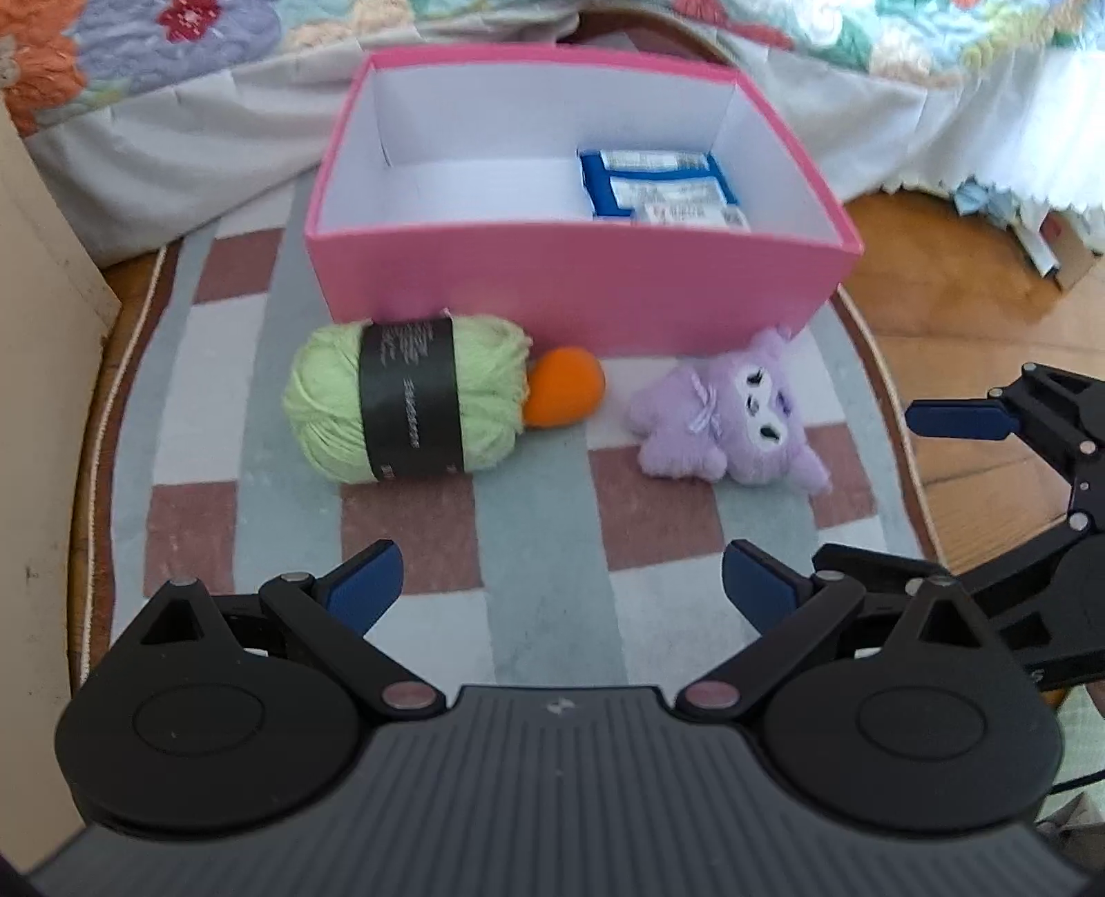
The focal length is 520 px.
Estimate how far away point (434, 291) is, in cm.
23.5
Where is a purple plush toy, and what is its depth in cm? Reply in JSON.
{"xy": [726, 412], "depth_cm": 26.3}
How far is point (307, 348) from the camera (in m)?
0.219
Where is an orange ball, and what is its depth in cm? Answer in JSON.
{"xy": [565, 378], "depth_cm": 26.2}
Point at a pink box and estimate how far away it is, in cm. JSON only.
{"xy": [450, 197], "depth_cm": 35.6}
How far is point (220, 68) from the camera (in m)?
0.245
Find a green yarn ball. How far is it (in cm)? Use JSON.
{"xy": [489, 347], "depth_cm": 22.4}
